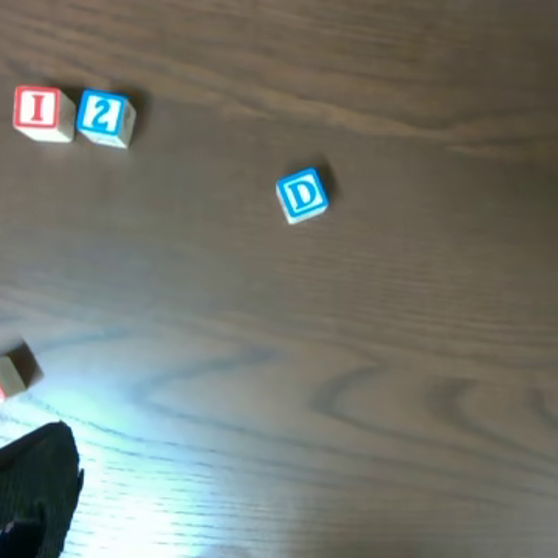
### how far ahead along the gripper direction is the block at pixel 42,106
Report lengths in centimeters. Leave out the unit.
29.4

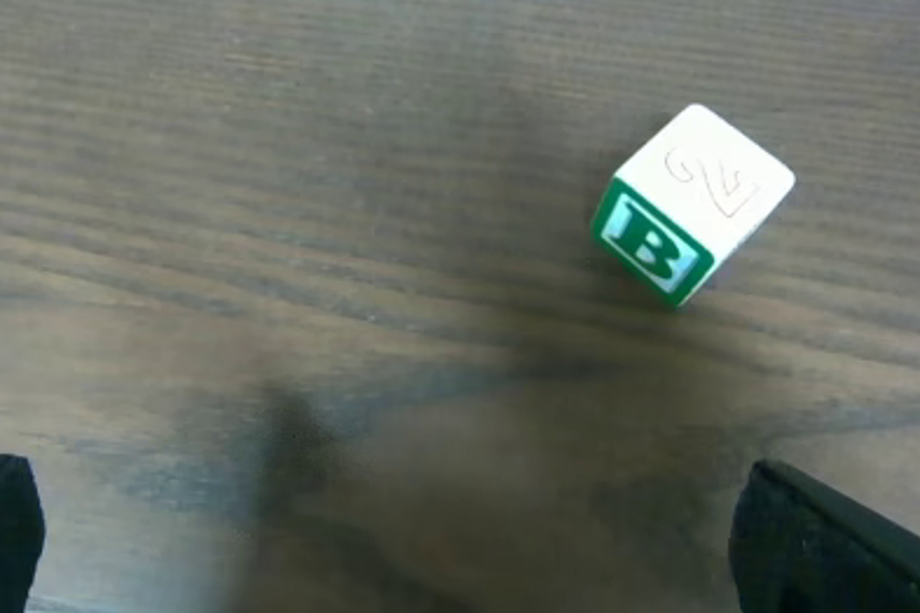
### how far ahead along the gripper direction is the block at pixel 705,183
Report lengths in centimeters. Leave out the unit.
8.9

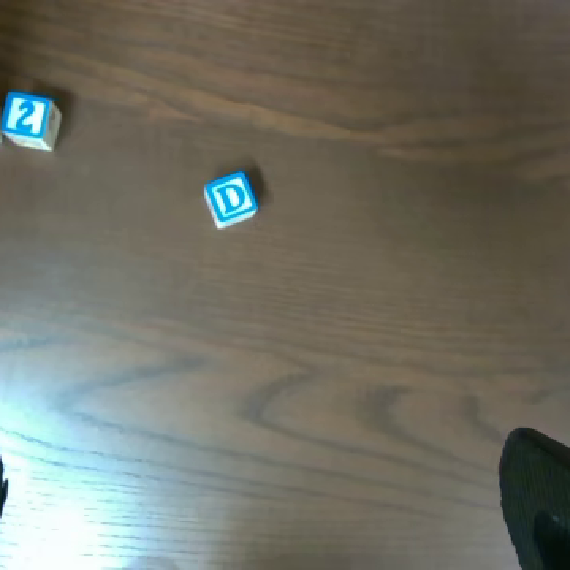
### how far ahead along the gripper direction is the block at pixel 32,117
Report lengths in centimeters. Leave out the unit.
29.4

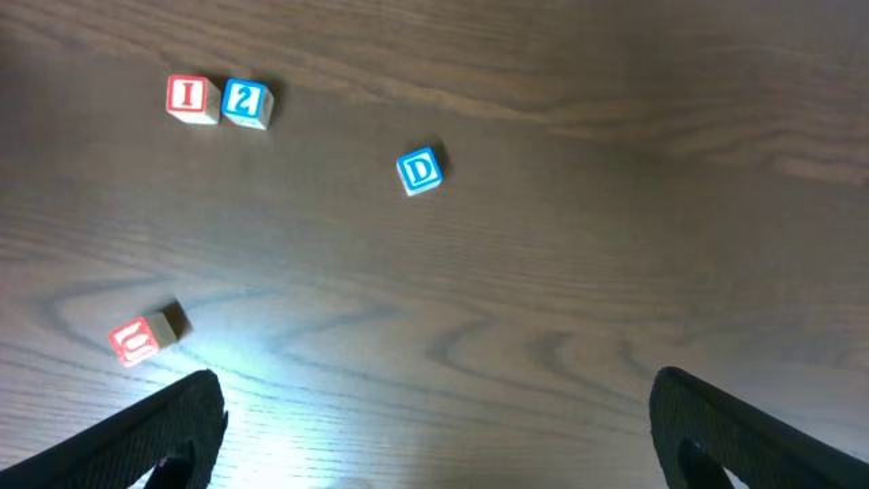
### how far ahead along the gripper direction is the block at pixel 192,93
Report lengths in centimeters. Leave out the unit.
29.4

